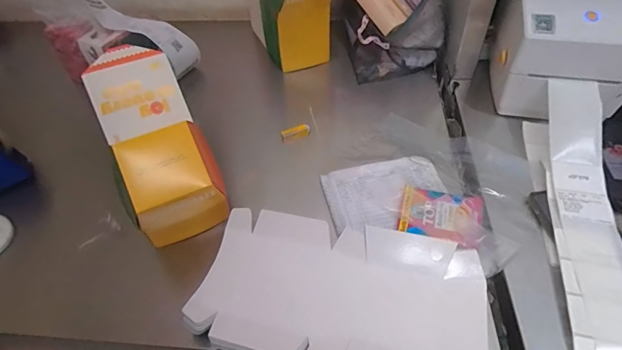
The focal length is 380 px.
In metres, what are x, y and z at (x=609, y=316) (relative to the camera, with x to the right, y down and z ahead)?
(0.304, 0.144, 0.382)

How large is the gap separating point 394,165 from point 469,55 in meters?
0.265

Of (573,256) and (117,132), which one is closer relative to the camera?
(573,256)

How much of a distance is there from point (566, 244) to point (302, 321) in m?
0.320

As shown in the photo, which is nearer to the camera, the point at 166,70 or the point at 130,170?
the point at 130,170

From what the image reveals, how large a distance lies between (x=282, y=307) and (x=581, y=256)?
0.347m

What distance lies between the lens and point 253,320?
432 mm

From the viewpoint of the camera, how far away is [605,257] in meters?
0.420

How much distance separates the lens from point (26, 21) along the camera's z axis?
3.485ft

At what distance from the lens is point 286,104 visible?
82.4 cm

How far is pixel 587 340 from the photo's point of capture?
1.218 feet

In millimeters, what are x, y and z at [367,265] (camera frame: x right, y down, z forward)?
(69, 109, 455)

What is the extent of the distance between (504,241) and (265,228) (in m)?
0.300

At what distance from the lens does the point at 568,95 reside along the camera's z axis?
1.746 ft

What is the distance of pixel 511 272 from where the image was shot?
43.1cm

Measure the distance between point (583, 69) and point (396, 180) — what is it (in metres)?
0.292

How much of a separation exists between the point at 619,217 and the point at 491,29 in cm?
39.1

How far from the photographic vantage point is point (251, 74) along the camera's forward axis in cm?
92.7

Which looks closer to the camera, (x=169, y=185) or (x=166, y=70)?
(x=169, y=185)

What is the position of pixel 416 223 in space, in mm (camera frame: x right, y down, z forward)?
(140, 64, 499)

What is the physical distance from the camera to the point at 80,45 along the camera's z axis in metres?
0.710
